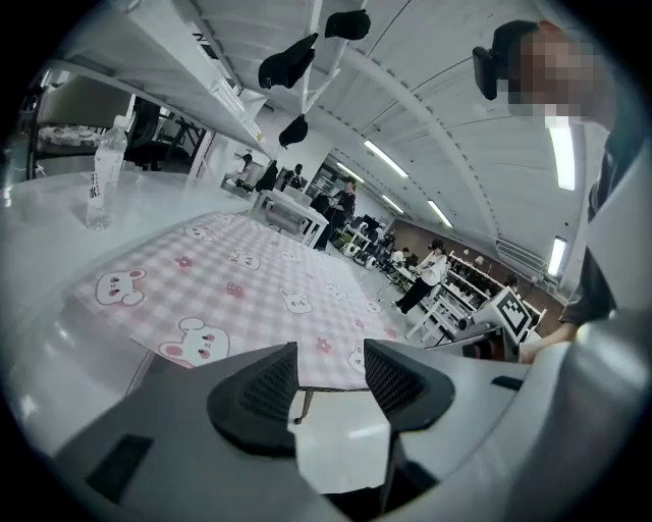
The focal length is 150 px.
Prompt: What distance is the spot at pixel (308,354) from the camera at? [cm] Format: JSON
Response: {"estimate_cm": 24.1}

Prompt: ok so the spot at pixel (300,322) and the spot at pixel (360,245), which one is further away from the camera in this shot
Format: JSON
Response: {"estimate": "spot at pixel (360,245)"}

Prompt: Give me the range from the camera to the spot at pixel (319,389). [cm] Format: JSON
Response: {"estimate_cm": 19.0}

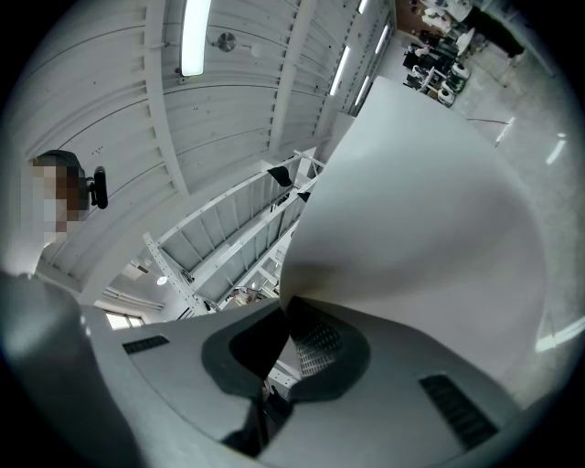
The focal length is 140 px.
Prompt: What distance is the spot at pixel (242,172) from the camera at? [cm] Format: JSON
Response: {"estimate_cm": 206.5}

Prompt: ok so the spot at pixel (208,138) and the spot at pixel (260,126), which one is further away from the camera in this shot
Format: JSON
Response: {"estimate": "spot at pixel (260,126)"}

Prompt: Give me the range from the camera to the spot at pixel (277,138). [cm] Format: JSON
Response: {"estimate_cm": 211.3}

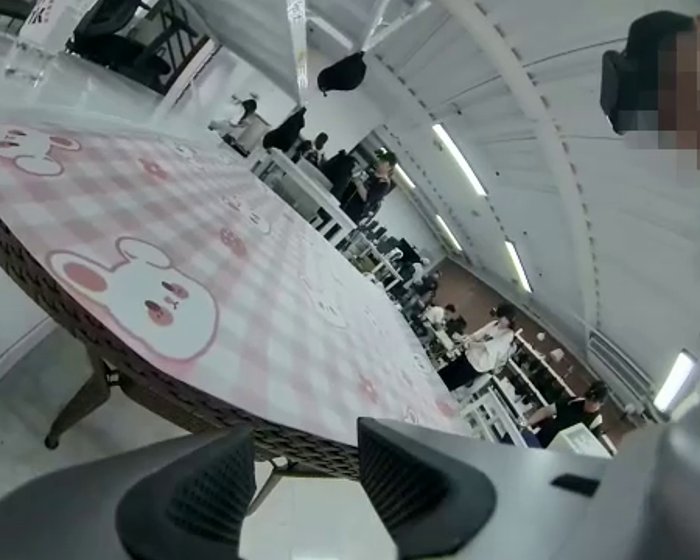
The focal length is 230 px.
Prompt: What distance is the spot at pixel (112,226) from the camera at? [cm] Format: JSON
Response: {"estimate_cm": 9.4}

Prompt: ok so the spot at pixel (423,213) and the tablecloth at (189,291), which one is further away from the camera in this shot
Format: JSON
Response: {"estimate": "spot at pixel (423,213)"}

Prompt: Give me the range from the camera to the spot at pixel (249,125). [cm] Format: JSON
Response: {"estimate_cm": 342.9}

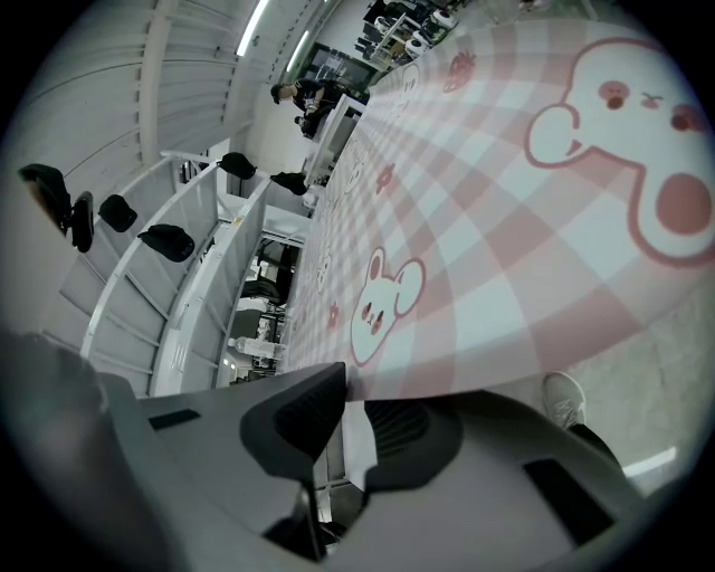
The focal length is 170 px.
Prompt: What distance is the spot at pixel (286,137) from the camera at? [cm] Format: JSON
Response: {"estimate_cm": 317.1}

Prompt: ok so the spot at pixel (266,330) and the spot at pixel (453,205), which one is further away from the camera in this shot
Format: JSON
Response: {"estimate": "spot at pixel (266,330)"}

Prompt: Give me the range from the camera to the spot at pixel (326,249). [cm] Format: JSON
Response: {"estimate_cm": 32.0}

